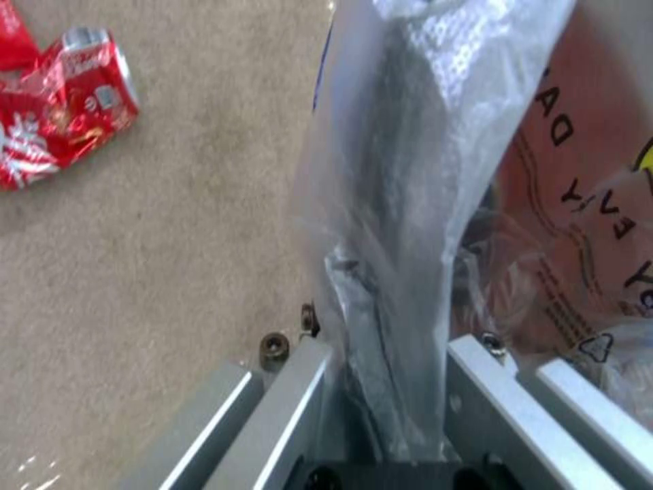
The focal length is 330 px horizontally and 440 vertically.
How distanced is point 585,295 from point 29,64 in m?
0.425

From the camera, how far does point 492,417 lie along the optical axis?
0.243 feet

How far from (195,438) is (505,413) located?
6.5 centimetres

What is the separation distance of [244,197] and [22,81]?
20.0 centimetres

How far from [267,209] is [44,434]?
0.840ft

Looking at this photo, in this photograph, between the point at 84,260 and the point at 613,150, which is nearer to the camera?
the point at 613,150

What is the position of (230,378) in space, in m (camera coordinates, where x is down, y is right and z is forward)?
(0.026, -0.024, 0.082)

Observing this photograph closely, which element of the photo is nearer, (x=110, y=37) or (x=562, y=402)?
(x=562, y=402)

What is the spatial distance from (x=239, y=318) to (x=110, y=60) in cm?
22.1

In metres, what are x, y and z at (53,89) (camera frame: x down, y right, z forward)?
(-0.094, -0.227, 0.273)

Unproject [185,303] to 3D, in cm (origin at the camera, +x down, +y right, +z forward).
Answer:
(4.9, -14.7, 34.2)

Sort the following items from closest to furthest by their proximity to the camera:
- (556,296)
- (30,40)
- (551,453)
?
1. (551,453)
2. (556,296)
3. (30,40)

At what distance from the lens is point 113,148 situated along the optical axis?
31.8 cm

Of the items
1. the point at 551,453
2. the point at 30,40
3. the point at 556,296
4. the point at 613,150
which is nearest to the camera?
the point at 551,453

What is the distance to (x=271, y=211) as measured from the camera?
1.298 feet

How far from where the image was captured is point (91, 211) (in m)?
0.305

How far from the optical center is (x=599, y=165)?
143 millimetres

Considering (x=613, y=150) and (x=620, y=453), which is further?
(x=613, y=150)

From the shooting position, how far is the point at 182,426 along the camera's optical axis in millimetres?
70

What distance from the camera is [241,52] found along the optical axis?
15.22 inches

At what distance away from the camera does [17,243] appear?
0.909 feet

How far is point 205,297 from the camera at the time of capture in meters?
0.353

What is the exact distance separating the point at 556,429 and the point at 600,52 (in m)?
0.120
